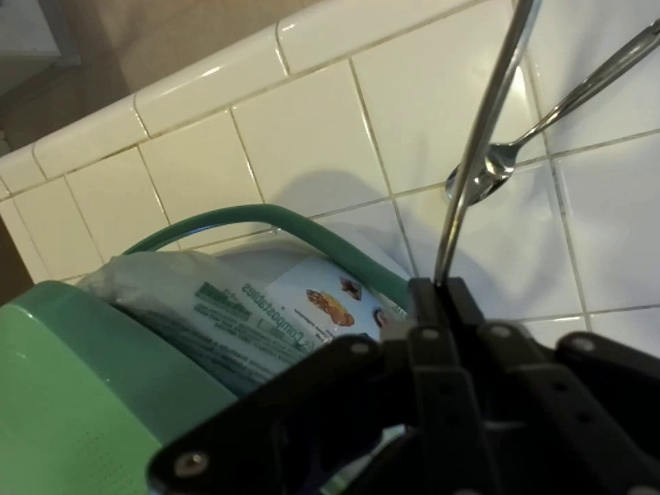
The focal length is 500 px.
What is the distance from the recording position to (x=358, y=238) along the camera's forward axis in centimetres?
40.4

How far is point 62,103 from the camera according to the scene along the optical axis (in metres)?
1.915

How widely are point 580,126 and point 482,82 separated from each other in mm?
68

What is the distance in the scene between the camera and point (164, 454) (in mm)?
89

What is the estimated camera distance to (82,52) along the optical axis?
5.893 feet

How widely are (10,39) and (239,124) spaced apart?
146.2cm

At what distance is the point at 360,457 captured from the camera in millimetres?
121

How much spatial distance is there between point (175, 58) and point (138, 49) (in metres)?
0.151

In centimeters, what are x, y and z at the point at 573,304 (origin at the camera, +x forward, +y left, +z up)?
(35.0, -17.2, -4.1)

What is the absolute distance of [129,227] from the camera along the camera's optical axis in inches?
20.28

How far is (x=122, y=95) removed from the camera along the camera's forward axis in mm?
1792

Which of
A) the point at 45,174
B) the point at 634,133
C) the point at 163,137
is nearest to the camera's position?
the point at 634,133

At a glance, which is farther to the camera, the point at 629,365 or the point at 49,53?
the point at 49,53

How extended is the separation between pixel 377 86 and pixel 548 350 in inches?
10.73

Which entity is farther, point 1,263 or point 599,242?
point 1,263

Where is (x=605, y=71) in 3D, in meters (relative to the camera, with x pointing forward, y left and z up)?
(0.292, -0.162, 0.104)

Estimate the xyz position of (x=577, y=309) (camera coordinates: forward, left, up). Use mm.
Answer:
(349, -175, -44)

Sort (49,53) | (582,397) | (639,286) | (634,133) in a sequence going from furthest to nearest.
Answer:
(49,53)
(639,286)
(634,133)
(582,397)

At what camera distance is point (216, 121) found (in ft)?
1.395

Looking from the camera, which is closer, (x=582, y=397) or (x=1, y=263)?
(x=582, y=397)

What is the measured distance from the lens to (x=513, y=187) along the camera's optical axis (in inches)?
13.36

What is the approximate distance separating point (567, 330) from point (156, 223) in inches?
14.82

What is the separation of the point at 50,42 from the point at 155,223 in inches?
57.12
